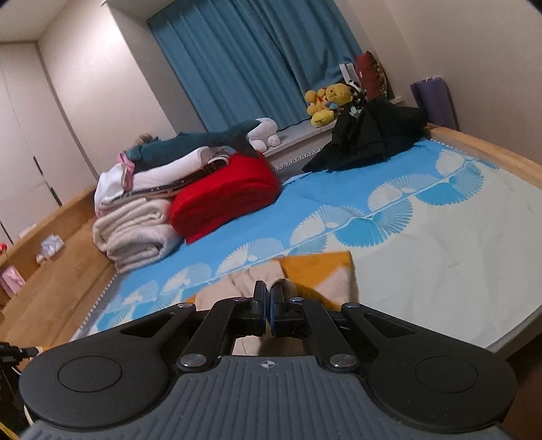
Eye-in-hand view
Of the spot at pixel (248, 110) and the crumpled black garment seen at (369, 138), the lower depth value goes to the crumpled black garment seen at (369, 138).
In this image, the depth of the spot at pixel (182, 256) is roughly 123 cm.
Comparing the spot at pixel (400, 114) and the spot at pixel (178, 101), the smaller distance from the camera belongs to the spot at pixel (400, 114).
